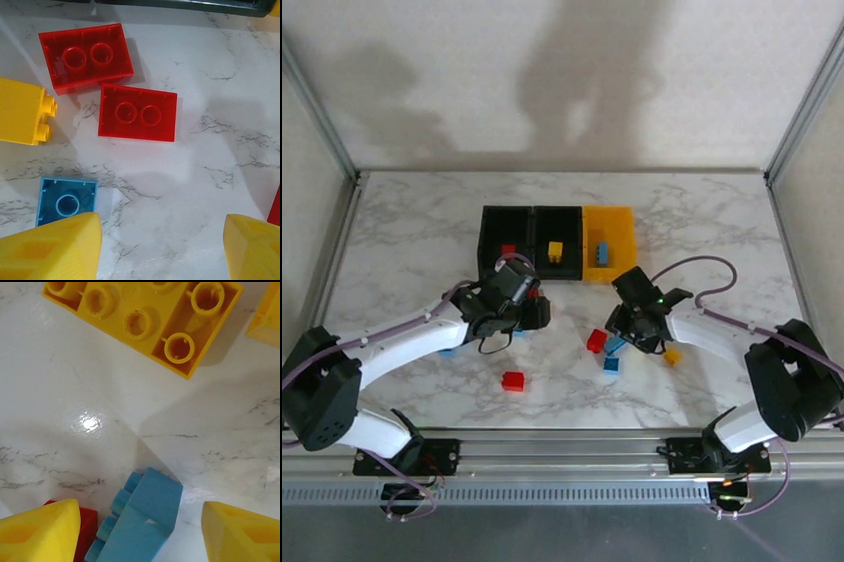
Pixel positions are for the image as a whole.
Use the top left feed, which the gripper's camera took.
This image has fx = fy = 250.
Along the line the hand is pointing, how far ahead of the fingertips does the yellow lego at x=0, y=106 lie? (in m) Around 0.048 meters
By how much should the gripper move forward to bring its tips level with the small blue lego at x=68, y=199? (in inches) Around 1.6 inches
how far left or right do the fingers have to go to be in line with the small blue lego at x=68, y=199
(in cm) Left: 5.6 centimeters
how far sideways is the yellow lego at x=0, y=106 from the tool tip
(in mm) Left: 83 millimeters
